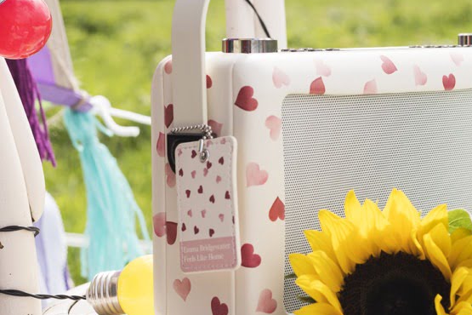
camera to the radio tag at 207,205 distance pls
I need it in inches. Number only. 37.9
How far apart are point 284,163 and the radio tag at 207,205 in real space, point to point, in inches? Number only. 2.4
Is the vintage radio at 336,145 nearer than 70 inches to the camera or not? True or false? True.
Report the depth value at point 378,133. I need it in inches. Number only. 40.6
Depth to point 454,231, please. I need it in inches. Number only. 37.1
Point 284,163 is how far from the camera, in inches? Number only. 38.9
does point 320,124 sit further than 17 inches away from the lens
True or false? True.
